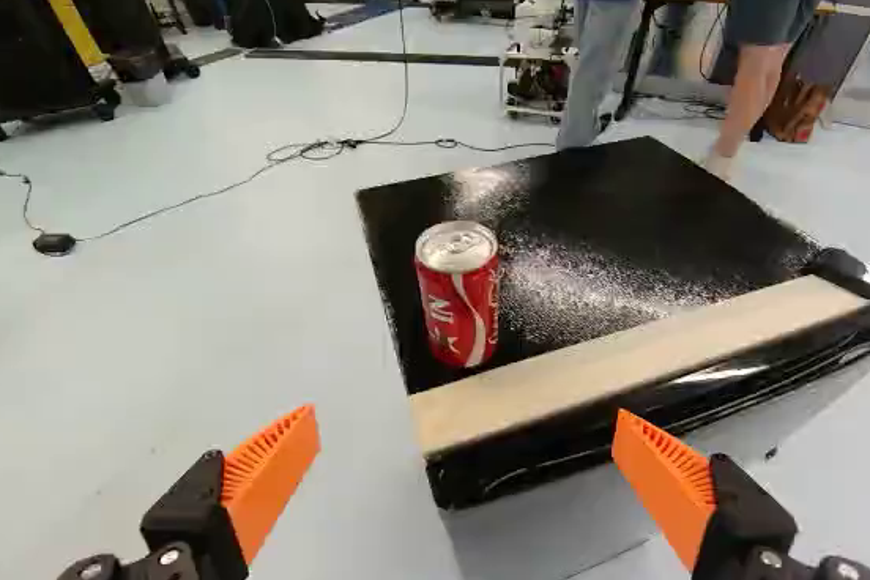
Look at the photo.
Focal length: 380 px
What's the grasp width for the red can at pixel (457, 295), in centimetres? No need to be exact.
6 centimetres
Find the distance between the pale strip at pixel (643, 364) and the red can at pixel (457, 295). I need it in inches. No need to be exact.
6 inches
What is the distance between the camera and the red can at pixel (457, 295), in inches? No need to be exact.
10 inches
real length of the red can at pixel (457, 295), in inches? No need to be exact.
5 inches
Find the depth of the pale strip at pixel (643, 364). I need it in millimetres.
308 millimetres
